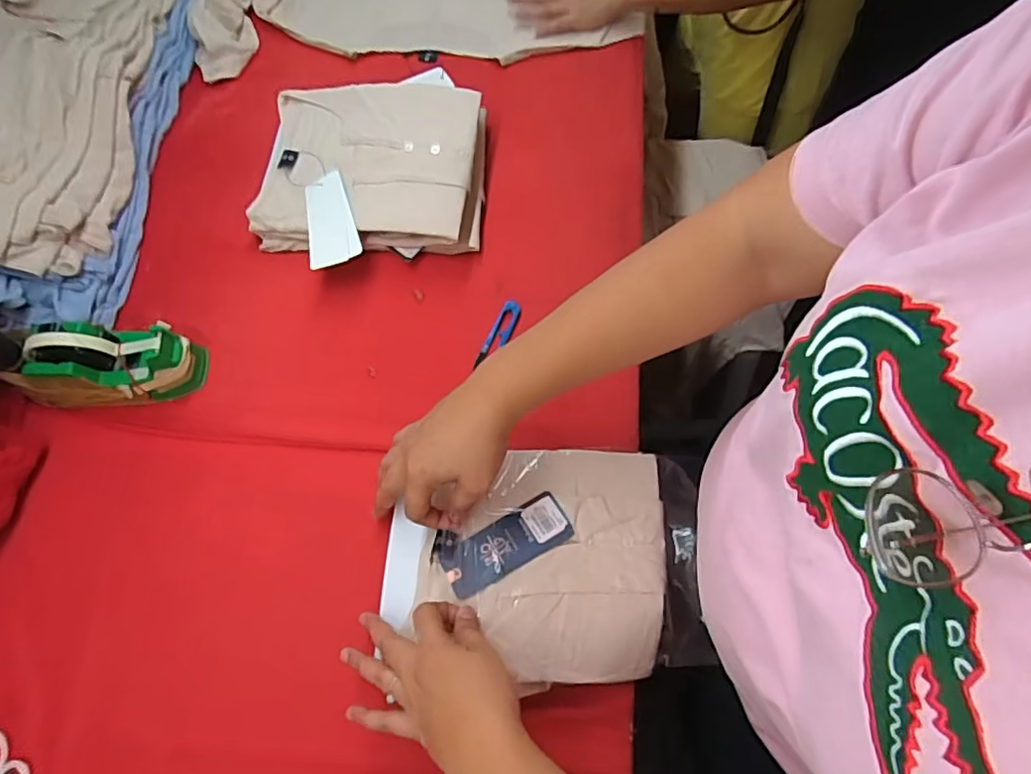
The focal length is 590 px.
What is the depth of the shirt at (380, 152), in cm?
70.0
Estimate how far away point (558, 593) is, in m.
0.530
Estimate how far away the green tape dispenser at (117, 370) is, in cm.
60.0
